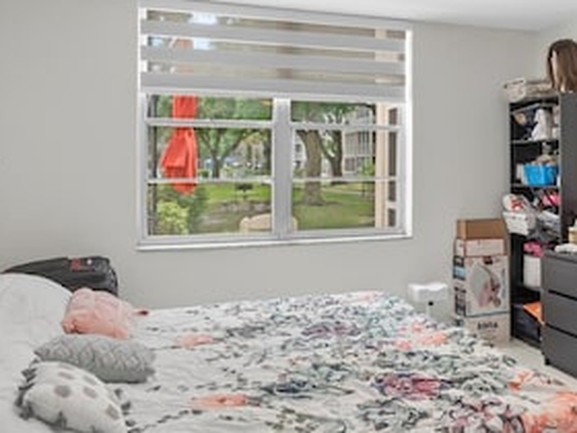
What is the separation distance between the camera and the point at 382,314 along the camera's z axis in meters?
3.15

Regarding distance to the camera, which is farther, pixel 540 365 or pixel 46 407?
pixel 540 365

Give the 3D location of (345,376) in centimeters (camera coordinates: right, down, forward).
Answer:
(22, 58, 234)

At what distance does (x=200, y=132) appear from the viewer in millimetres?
4764

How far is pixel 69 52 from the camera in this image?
439 centimetres

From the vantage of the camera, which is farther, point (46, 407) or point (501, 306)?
point (501, 306)

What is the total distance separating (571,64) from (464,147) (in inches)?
43.0

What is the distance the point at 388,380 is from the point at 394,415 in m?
0.31

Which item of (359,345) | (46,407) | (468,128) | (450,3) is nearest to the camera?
(46,407)

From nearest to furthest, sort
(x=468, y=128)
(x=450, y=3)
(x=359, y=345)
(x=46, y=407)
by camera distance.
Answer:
(x=46, y=407) < (x=359, y=345) < (x=450, y=3) < (x=468, y=128)

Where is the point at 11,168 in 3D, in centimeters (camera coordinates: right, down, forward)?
(-173, -33, 437)

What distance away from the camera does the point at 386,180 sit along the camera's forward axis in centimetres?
512

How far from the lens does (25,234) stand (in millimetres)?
4419

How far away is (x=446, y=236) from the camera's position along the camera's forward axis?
508 centimetres

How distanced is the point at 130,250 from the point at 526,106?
3.25 meters

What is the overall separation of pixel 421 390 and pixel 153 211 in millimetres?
3036

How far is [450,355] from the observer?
8.14 ft

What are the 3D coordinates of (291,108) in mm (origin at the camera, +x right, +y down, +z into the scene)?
(45, -844, 4865)

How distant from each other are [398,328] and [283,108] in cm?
243

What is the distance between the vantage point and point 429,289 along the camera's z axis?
486 cm

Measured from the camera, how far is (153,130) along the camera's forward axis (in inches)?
185

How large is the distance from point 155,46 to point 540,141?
118 inches

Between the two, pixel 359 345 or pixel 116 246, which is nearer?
pixel 359 345
